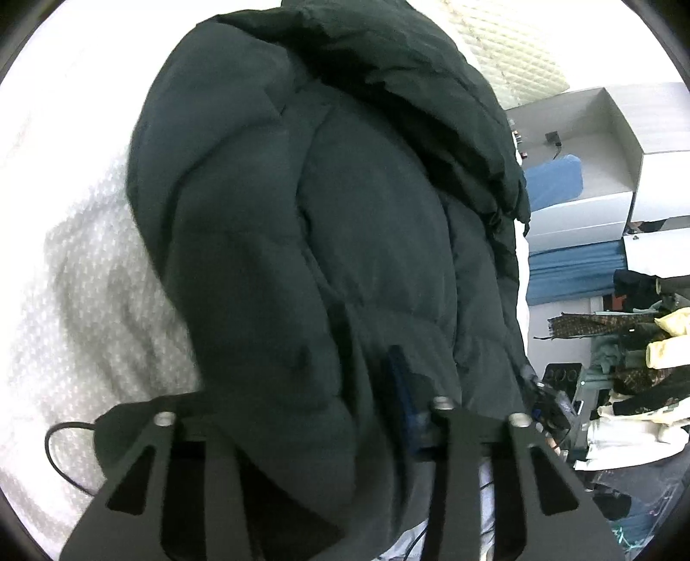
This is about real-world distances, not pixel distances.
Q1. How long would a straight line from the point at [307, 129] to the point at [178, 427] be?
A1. 16.4 cm

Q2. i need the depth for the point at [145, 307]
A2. 12.0 cm

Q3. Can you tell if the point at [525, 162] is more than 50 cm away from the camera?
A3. yes

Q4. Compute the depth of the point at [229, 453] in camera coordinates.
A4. 5.5 cm

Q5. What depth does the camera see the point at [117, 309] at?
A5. 10.8 cm

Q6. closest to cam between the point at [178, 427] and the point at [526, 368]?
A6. the point at [178, 427]

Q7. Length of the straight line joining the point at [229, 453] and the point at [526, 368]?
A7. 42.6 cm

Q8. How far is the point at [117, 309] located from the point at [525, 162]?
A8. 181.8 cm

